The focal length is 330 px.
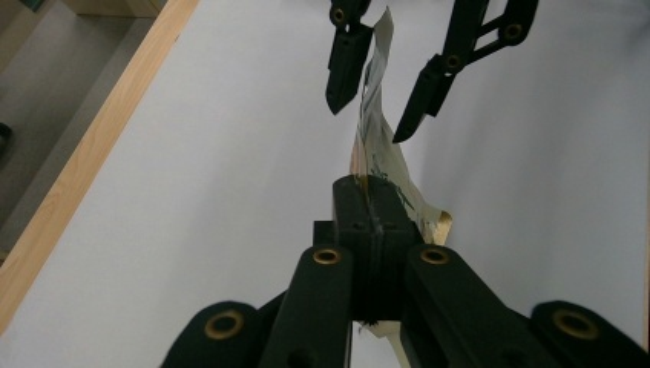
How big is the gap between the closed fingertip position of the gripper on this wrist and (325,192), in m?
0.180

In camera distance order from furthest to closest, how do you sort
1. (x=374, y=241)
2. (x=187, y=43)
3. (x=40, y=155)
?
(x=40, y=155)
(x=187, y=43)
(x=374, y=241)

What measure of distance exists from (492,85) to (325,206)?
0.598 ft

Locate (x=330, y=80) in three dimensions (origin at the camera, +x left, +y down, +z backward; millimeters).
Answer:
(-2, -51, -165)

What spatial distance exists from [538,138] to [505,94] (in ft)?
0.162

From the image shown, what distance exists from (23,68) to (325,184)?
2.062m

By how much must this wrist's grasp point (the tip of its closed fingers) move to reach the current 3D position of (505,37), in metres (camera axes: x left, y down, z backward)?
(-0.062, -0.066, -0.019)

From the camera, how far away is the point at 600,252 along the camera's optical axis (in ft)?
0.737

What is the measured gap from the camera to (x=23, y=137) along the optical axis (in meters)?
1.416

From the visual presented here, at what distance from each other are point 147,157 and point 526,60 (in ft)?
1.277

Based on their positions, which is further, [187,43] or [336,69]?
[187,43]

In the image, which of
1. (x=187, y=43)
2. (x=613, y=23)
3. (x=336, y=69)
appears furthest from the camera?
(x=187, y=43)

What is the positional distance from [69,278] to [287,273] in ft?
0.760

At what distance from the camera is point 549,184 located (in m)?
0.249

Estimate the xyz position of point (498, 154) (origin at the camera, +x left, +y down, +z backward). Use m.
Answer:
(-0.140, -0.024, -0.268)

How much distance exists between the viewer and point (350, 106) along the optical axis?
32.2cm

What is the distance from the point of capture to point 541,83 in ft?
0.923

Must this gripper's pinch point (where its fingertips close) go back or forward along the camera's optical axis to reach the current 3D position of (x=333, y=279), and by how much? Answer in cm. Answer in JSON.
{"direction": "back", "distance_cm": 4.7}

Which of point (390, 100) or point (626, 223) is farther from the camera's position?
point (390, 100)

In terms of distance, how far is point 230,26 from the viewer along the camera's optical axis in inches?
16.24

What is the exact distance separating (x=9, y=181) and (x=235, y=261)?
158.2cm

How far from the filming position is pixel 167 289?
0.298 metres

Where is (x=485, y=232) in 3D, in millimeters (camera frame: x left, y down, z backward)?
(-119, 36, -248)

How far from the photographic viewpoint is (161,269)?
307 millimetres

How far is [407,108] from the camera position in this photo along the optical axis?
0.503 ft

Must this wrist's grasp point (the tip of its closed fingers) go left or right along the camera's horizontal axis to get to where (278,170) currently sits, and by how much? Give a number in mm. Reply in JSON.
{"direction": "left", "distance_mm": 54}
